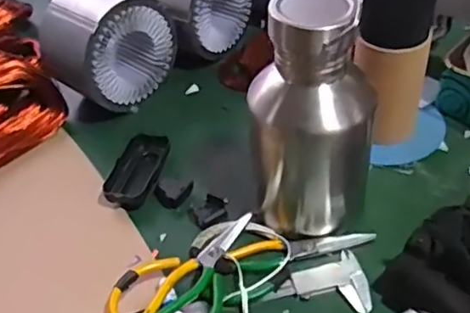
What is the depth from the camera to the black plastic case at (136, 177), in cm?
69.6
